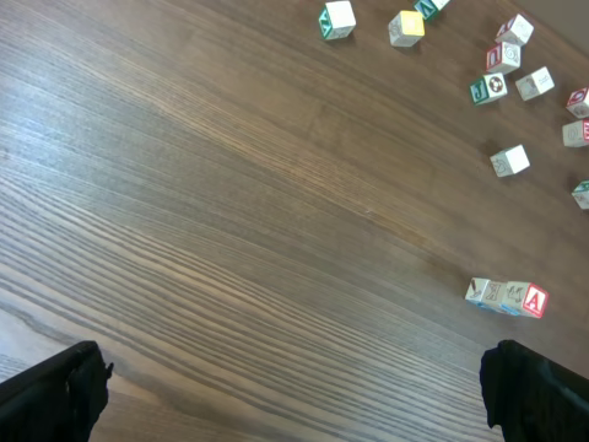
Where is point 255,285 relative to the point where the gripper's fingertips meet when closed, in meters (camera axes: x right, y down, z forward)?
(-0.042, 0.036, 0.338)

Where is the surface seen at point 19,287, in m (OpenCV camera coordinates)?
(-0.258, 0.063, 0.373)

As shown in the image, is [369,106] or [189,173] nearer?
[189,173]

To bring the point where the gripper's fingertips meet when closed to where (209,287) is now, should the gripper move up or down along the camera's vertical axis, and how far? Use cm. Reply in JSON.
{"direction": "down", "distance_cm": 3.6}

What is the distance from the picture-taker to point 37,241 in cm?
38.0

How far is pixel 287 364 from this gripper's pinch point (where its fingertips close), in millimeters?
361

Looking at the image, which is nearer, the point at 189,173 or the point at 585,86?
the point at 189,173

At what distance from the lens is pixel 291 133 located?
18.03 inches

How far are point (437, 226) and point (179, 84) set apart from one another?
1.141 feet

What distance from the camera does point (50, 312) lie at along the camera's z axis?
379 millimetres

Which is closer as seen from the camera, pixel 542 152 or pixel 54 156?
pixel 54 156

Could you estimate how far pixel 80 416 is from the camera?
8.6 cm

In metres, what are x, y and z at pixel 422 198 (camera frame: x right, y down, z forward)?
(0.161, -0.028, 0.498)

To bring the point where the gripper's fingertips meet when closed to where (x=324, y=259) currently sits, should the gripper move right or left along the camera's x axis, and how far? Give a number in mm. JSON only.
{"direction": "right", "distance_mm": 34}

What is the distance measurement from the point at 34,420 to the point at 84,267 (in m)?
0.35

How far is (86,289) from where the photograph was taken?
0.39m

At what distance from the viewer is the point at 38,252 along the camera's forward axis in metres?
0.38

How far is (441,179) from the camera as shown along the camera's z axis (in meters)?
0.51

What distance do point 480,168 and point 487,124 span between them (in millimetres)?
64

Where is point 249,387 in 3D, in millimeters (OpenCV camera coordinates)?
(-48, 177, 422)

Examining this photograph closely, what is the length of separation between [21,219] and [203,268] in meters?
0.18

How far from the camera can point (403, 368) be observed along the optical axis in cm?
47.1

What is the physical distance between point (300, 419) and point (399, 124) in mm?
366

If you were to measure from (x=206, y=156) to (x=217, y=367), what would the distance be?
0.732 feet

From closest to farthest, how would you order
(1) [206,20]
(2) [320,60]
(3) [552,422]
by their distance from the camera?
(3) [552,422] < (1) [206,20] < (2) [320,60]

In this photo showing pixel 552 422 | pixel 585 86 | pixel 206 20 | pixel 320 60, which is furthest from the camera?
pixel 585 86

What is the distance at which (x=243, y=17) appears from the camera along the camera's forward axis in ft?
1.49
